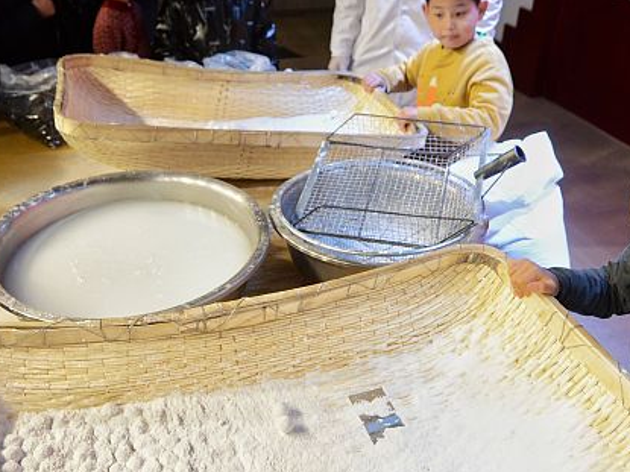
> Estimate the distance between the camera and the wire mesh sieve at (393,182). Give it in feet. No need to be exact. Don't use digits.
six feet
> Find the distance between the large woven bamboo tray with flour at (204,114) and the camera. Give it in feet. No need to be exact. Don't use digits.
seven feet
> is the wire mesh sieve at (393,182) thinner than 2.5 feet across
yes
